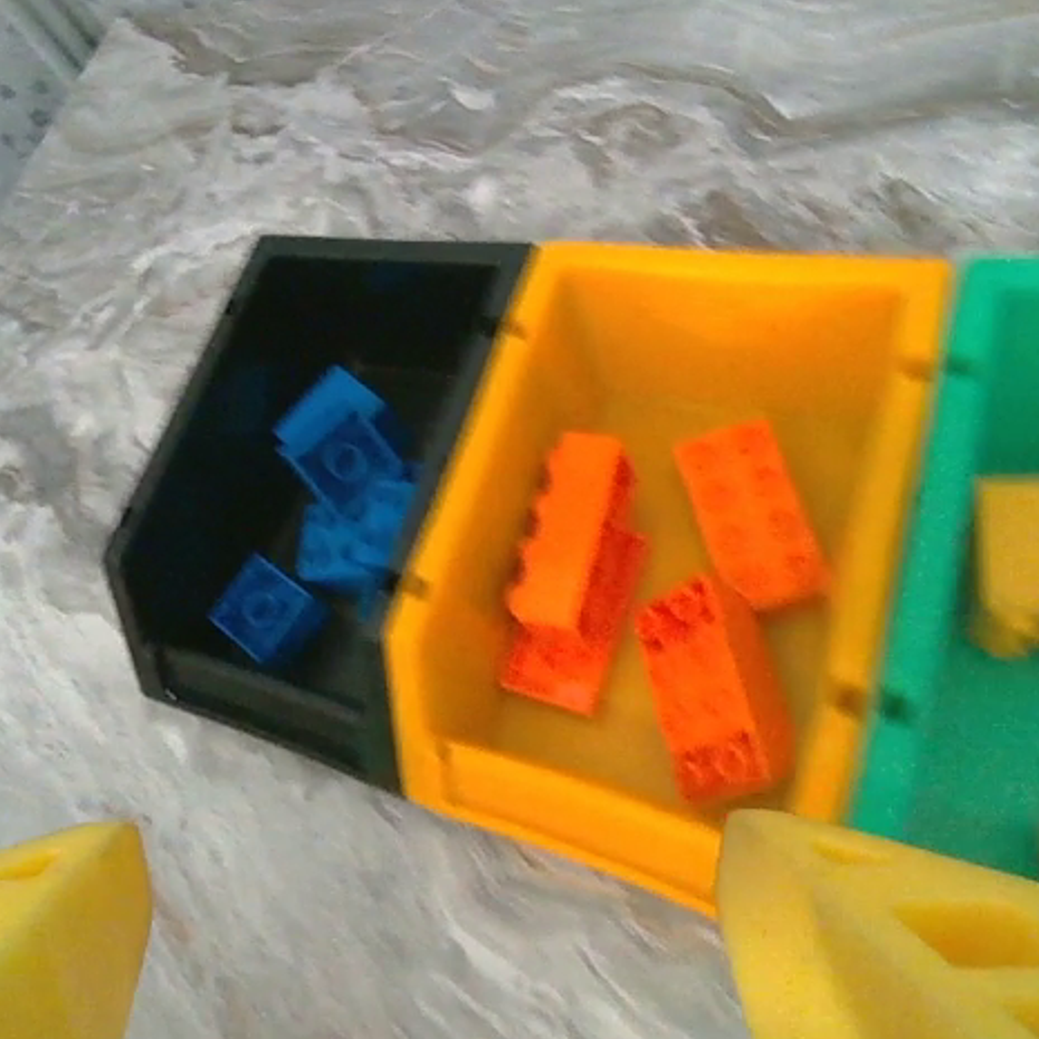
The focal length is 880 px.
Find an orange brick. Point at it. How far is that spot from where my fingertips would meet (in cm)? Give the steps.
Where the fingertips would meet: pixel (433, 858), depth ≈ 9.3 cm
Orange brick: pixel (760, 539), depth ≈ 27.4 cm
Forward = object depth − fingertip depth = 27.4 − 9.3 = 18.1 cm
Right of the fingertips ≈ 10.5 cm
Down from the fingertips ≈ -3.2 cm
Straight-line distance = √(forward² + right² + down²) = √(18.1² + 10.5² + (-3.2)²) = 21.2 cm
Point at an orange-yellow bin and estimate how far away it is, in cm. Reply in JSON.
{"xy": [651, 347], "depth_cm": 29.6}
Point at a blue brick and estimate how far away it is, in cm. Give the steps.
Location: (269, 615)
Opposite edges: (228, 585), (305, 643)
Size in the image = √((305 − 228)² + (643 − 585)²) = 96 px
Physical size ≈ 3.9 cm
Distance from the camera = focal length × physical size / size in the image = 880 × 3.9 / 96 = 35.8 cm
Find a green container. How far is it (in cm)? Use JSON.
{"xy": [984, 740], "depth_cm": 24.5}
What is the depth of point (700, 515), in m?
0.285
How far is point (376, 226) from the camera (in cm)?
43.5
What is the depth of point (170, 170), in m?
0.525
